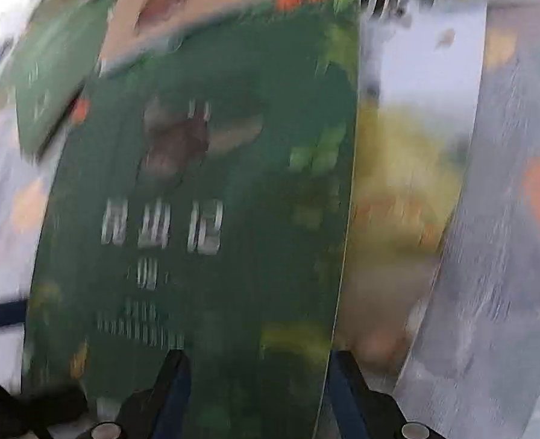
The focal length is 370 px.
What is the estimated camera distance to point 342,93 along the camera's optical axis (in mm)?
135

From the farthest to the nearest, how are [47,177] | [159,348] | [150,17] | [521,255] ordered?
[47,177]
[150,17]
[159,348]
[521,255]

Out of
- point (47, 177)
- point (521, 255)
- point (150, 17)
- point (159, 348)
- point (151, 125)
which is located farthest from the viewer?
point (47, 177)

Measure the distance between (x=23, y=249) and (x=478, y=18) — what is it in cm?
30.5

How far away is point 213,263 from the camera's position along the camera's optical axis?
138 millimetres

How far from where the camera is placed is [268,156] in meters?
0.140

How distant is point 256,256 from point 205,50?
107mm

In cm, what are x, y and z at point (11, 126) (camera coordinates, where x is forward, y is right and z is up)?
(28.9, -24.7, 9.9)

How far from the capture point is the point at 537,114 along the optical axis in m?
0.119

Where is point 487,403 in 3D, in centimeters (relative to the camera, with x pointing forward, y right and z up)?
(9.9, 7.5, -6.0)

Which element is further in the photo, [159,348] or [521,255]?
[159,348]

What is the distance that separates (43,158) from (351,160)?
8.96 inches

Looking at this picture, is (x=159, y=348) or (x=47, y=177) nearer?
(x=159, y=348)

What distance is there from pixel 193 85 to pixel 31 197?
0.158 m

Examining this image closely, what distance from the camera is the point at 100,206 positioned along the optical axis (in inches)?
6.70

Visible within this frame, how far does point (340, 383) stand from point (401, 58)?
12.9 cm

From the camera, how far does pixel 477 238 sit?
11.7 cm

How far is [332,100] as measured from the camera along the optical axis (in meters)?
0.135

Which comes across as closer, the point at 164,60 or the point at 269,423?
the point at 269,423

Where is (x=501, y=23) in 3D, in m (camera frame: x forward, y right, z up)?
(0.133, 0.110, 0.097)

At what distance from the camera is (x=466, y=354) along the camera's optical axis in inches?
4.21

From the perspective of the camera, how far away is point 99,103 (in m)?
0.193

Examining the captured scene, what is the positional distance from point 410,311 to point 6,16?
0.879 metres
